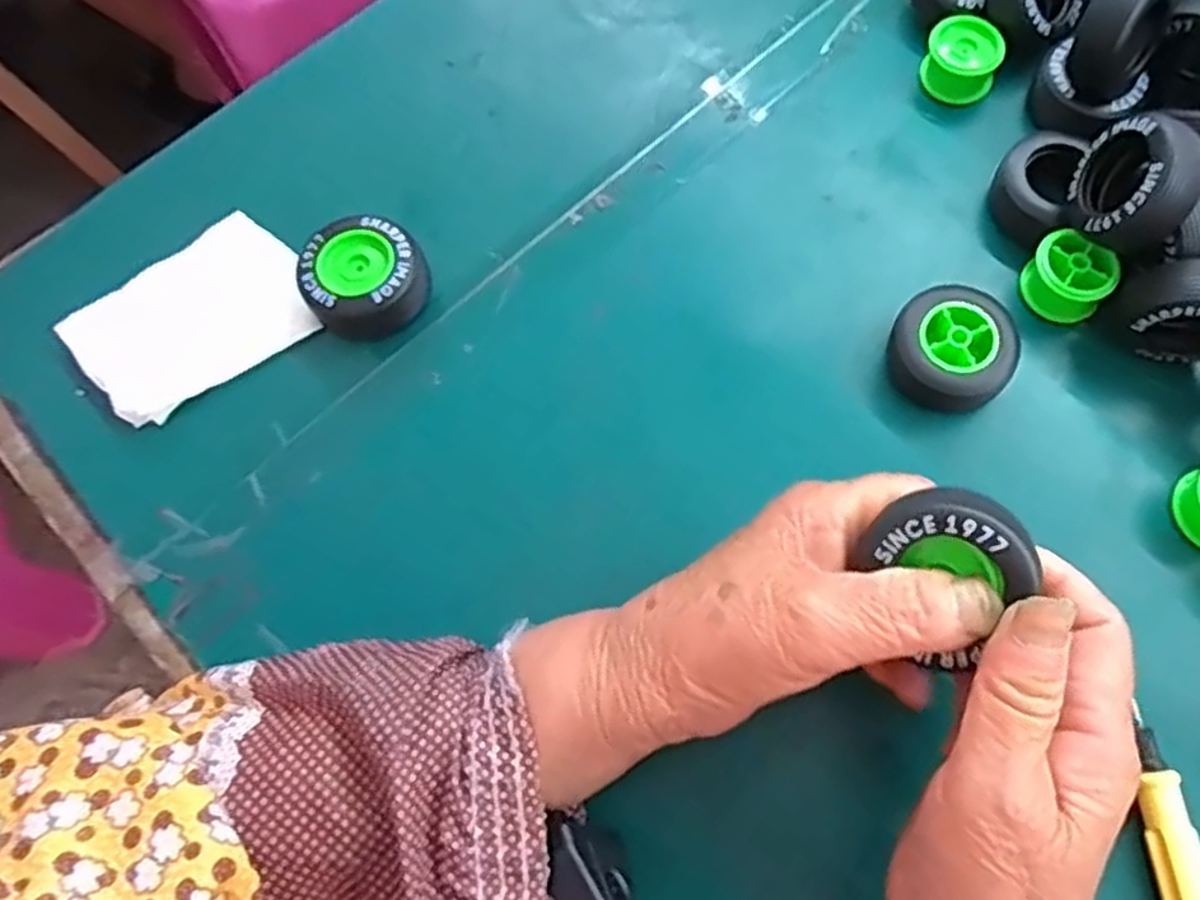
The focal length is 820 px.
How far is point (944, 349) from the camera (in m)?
0.32
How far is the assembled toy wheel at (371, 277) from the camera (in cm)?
34.4
